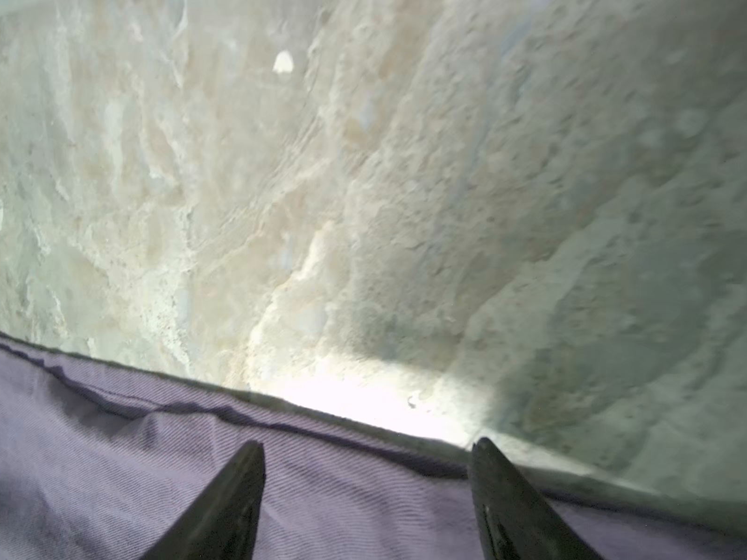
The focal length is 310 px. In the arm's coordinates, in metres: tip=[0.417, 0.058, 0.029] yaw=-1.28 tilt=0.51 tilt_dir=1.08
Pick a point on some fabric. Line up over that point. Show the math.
Fabric: at (60, 453)
Going straight down, the gripper lands at: (382, 414)
Offset right in the image ≈ -0.222 m
Offset up in the image ≈ -0.071 m
Image right, in the arm's axes = (cos(yaw), sin(yaw)) = (cos(-1.28), sin(-1.28)) = (0.287, -0.958)
Image up, in the arm's axes = (-sin(yaw), cos(yaw)) = (0.958, 0.287)
Move = offset right × image right + offset up × image up = -0.222 × (0.287, -0.958) + (-0.071) × (0.958, 0.287) = (-0.132, 0.192) m
Target = tip + move = (0.417, 0.058) + (-0.132, 0.192) = (0.285, 0.250) m
Length of the move = √((-0.132)² + 0.192²) = 0.233 m
Lined up before moving (within 0.02 m)? 0.233 ≥ 0.02, so no
